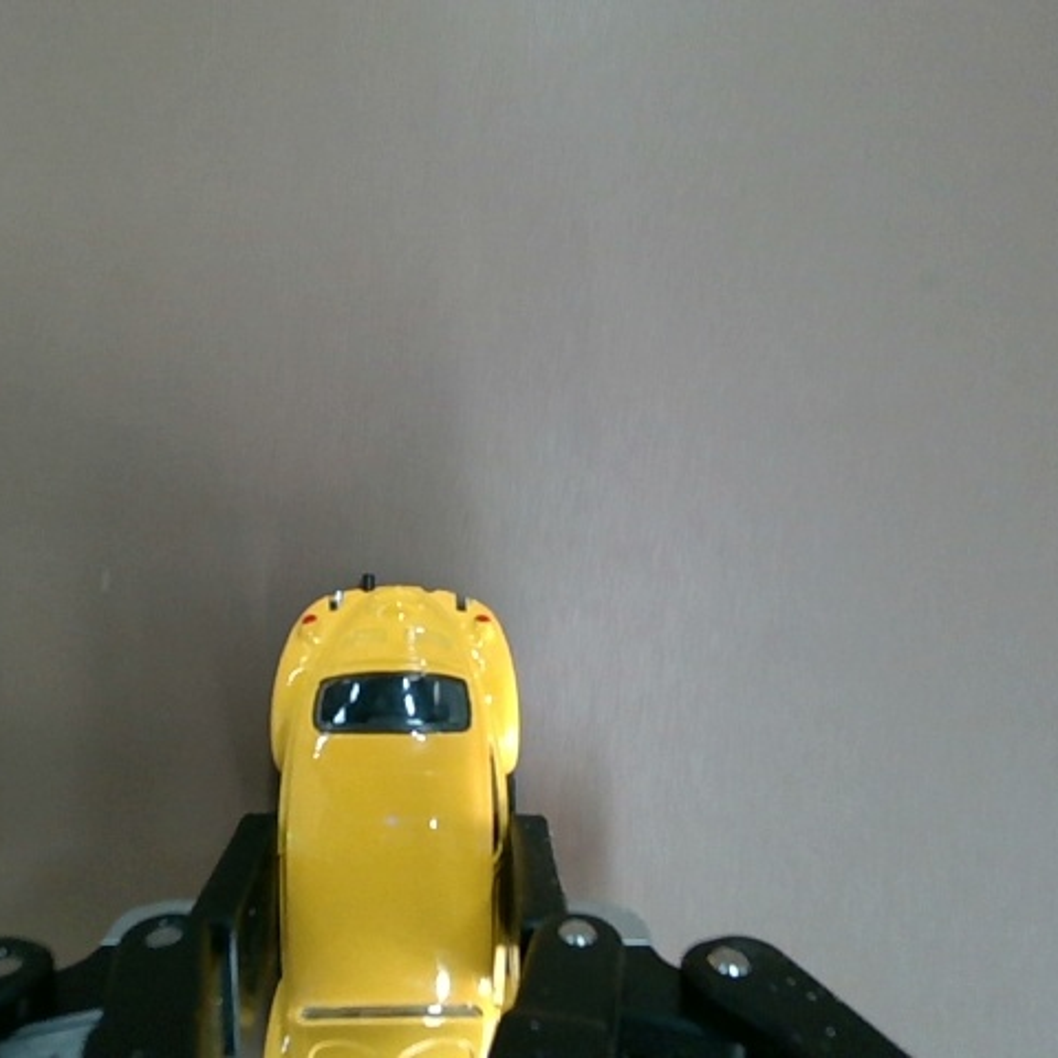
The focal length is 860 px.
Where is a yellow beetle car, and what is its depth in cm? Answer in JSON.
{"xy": [397, 732], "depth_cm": 13.7}
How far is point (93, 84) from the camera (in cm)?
18.5
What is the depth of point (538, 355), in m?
0.181
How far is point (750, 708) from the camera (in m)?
0.175
